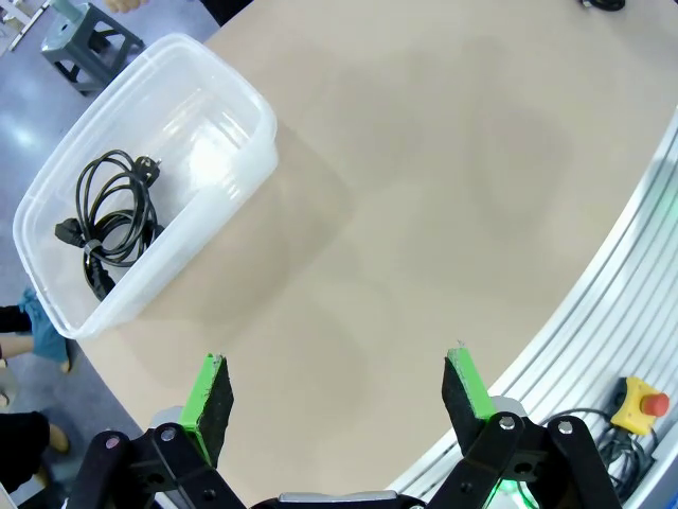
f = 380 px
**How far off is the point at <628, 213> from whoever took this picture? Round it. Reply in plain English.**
From where the picture was taken, the point at <628, 213> is about 53 cm away.

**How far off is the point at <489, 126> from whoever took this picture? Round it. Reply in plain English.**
From where the picture was taken, the point at <489, 126> is about 43 cm away.

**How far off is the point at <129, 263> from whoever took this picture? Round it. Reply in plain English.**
From where the picture was taken, the point at <129, 263> is about 42 cm away.

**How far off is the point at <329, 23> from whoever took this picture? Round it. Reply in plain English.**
From where the picture was taken, the point at <329, 23> is about 47 cm away.

